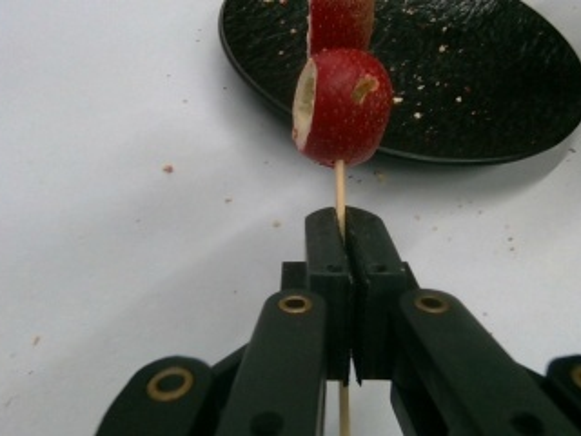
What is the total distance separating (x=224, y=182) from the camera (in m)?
0.177

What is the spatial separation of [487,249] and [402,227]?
0.038m

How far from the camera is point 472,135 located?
0.187 metres

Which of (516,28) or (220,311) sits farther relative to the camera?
(516,28)

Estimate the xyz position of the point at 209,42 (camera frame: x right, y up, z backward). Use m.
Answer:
(-0.049, 0.106, -0.239)

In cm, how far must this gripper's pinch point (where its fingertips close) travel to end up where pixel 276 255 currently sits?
4.9

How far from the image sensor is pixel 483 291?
155 millimetres

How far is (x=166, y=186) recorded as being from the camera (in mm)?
174

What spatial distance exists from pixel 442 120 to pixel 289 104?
0.079 m

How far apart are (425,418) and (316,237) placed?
0.040m

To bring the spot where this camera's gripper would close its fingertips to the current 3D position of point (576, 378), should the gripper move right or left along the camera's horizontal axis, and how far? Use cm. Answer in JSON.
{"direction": "right", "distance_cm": 2.8}

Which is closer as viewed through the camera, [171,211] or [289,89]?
[171,211]

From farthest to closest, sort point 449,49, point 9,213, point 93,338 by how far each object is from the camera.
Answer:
1. point 449,49
2. point 9,213
3. point 93,338

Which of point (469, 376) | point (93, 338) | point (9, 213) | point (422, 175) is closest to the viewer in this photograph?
point (469, 376)

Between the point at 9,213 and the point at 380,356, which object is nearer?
the point at 380,356

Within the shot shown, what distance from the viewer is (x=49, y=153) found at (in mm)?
179

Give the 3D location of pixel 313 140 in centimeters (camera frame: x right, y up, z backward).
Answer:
(0.5, 1.7, -8.9)

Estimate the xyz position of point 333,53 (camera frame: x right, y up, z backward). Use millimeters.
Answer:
(9, 35, -84)

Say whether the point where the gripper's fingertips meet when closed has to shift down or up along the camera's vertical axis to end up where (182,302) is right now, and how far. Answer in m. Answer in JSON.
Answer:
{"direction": "down", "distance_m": 0.023}

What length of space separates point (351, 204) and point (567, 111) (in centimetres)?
12.5

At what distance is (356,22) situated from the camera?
92mm

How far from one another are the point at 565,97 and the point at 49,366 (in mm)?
262

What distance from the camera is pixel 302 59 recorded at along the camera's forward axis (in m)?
0.218

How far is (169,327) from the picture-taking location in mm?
138

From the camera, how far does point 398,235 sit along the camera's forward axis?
6.62 inches

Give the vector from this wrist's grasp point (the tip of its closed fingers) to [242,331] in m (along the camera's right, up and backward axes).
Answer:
(-0.029, -0.032, -0.026)

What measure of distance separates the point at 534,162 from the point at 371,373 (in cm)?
17.7
